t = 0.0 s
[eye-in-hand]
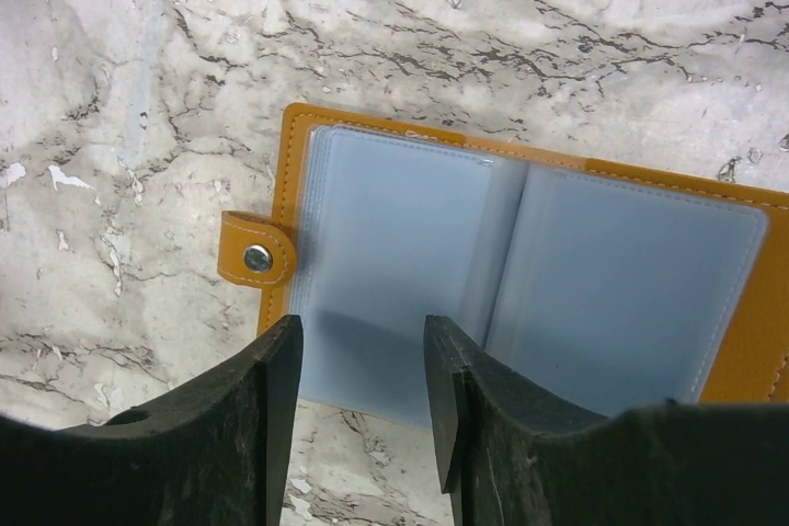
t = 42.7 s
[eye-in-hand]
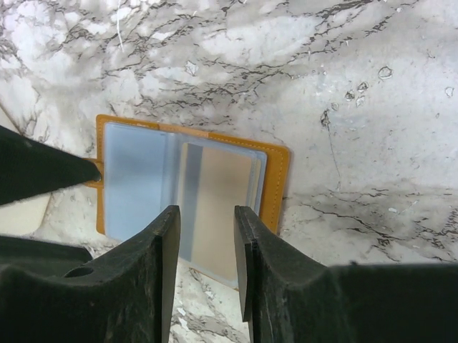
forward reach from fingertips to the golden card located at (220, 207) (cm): 3
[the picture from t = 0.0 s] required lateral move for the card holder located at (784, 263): right
